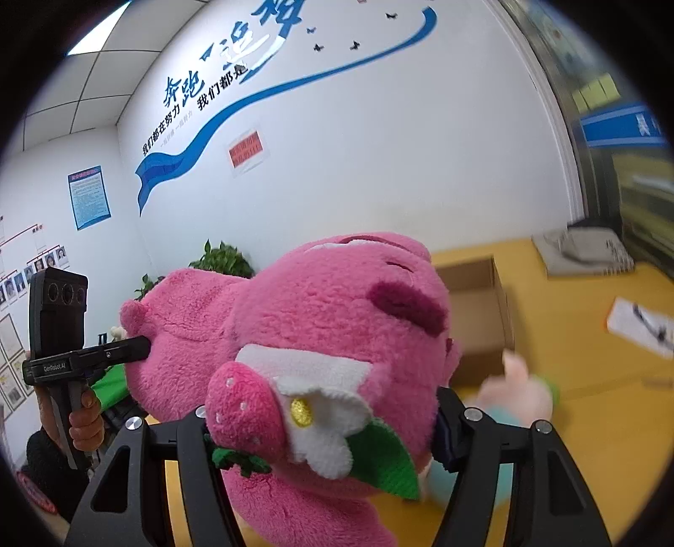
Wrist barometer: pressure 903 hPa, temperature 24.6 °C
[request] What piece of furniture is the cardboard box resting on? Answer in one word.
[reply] Table
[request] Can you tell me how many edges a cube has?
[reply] Twelve edges
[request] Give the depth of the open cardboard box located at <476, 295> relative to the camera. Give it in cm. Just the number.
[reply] 57.6
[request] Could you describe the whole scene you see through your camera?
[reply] A pink plush toy is held between black gripper jaws in front of a yellow table in an office-like room. Behind it are a cardboard box, a blurry second toy and some items on the table, and the white wall has blue decorations and Chinese writing. On the left, a hand holds another black handheld device near the plush.
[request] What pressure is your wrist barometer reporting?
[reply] The wrist barometer is reporting a pressure of 903 hPa.
